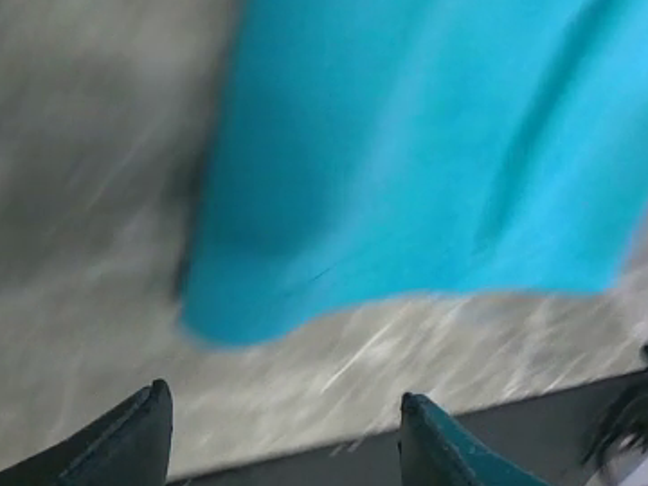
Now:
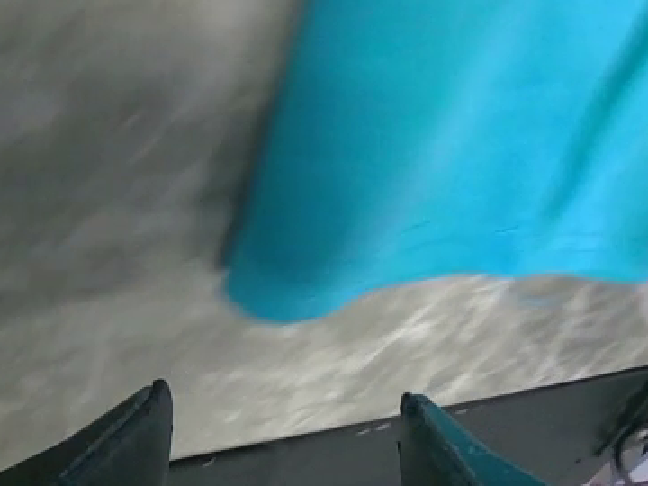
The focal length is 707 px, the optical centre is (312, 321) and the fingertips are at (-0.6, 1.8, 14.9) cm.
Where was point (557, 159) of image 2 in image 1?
[492, 181]
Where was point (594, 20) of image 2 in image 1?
[513, 47]
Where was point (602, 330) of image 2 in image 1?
[569, 342]
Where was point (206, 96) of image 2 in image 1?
[148, 145]
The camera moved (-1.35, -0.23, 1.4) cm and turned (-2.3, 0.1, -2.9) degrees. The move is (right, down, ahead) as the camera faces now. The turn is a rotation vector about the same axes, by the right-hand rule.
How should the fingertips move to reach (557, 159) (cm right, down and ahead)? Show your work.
Same point in image 1: (492, 181)
Lens distortion: small
With the camera's turn undone = (492, 181) rotated by (2.3, -0.1, 2.9) degrees = (500, 161)
Shift in x = 500 - 557 = -57 px
Pixels from centre = 500 - 312 = 188 px
Depth = (focal length × move right - pixels from centre × move ahead) / shift = (707 × (-1.35) - 188 × 1.4) / (-57) = (-954.45 - 263.2) / (-57) = -1217.65 / (-57) = 21.4 cm
Right of the camera = (x - centre x) × depth / focal length = (557 - 312) × 21.4 / 707 = 7.4 cm
Down from the camera = (y - centre y) × depth / focal length = (159 - 321) × 21.4 / 707 = -4.9 cm
From the fingertips = (right, down, depth) - fingertips = (7.4, -4.9, 21.4) - (-0.6, 1.8, 14.9) = (8.0, -6.7, 6.5) cm
Would closing now pinch that exact spot? no
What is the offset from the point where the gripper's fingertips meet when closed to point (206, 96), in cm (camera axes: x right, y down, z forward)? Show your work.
Same point in image 1: (148, 145)
Lens distortion: small
With the camera's turn undone = (148, 145) rotated by (2.3, -0.1, 2.9) degrees = (155, 106)
Shift in x = 155 - 206 = -51 px
Pixels from centre = 155 - 312 = -157 px
Depth = (focal length × move right - pixels from centre × move ahead) / shift = (707 × (-1.35) - (-157) × 1.4) / (-51) = (-954.45 - (-219.8)) / (-51) = -734.65 / (-51) = 14.4 cm
Right of the camera = (x - centre x) × depth / focal length = (206 - 312) × 14.4 / 707 = -2.2 cm
Down from the camera = (y - centre y) × depth / focal length = (96 - 321) × 14.4 / 707 = -4.6 cm
From the fingertips = (right, down, depth) - fingertips = (-2.2, -4.6, 14.4) - (-0.6, 1.8, 14.9) = (-1.6, -6.4, -0.5) cm
Would closing now pinch that exact spot? no
